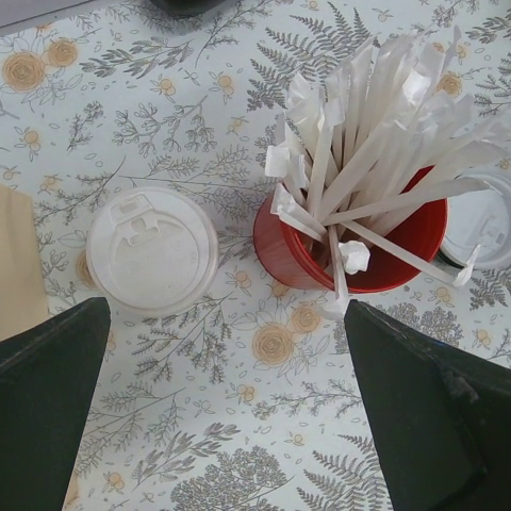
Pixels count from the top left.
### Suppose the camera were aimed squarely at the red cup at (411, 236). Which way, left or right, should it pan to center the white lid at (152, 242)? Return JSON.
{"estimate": "left"}

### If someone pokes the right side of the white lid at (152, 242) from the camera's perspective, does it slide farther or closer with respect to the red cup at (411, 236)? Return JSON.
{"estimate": "farther"}

